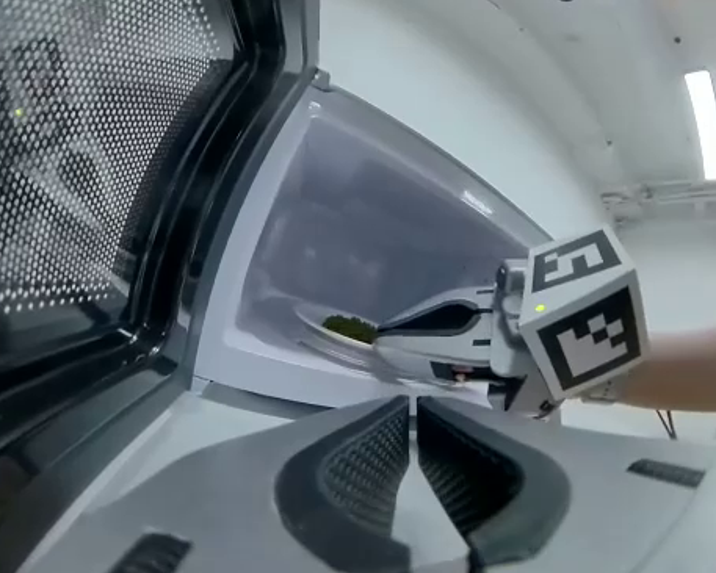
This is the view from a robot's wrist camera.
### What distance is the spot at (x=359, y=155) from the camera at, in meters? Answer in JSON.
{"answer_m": 0.189}

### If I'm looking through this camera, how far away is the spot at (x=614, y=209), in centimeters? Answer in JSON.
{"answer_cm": 199.9}

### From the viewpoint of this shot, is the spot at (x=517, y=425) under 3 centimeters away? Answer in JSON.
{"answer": false}

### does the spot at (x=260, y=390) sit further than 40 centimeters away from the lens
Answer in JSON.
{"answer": false}

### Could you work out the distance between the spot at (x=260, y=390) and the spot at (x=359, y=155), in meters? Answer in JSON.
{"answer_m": 0.204}

